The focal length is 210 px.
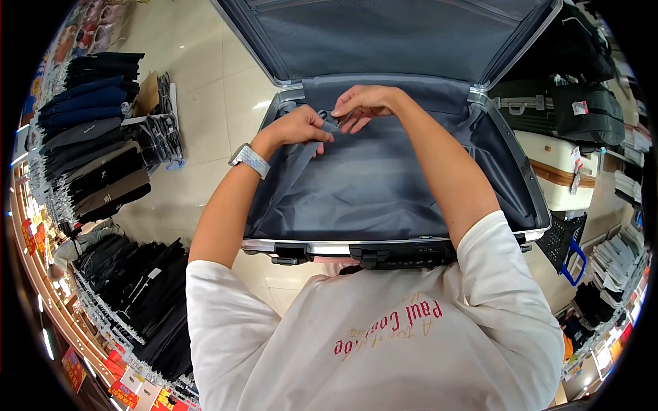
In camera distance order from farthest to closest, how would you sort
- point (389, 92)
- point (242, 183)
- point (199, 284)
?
point (389, 92)
point (242, 183)
point (199, 284)

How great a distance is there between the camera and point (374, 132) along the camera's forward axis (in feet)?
1.91

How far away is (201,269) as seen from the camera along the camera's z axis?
0.740 ft

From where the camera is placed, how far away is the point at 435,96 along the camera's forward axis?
0.49m

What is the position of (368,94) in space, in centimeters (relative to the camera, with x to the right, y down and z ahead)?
(5.7, -18.4, 33.3)

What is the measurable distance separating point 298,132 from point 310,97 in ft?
0.84

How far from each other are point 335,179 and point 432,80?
1.238 ft

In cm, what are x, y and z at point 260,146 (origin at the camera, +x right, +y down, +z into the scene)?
(-11.3, -8.0, 29.6)

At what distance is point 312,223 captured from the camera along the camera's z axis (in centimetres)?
46.5

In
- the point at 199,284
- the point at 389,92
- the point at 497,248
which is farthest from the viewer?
the point at 389,92

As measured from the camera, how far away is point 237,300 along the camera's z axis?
8.98 inches

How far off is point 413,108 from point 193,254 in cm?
40.2

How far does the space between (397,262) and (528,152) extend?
3.980 feet

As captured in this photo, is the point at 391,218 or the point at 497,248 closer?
the point at 497,248

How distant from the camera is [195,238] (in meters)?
0.25

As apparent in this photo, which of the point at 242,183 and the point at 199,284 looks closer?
the point at 199,284

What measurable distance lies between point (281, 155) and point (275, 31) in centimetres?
31.3

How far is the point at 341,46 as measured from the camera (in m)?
0.38

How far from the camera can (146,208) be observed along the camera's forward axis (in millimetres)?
1567

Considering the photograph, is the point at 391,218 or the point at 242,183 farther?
the point at 391,218

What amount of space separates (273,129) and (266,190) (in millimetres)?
193

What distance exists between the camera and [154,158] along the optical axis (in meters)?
1.02

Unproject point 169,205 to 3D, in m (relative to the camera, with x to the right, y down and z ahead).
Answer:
(-1.477, 0.051, 1.448)
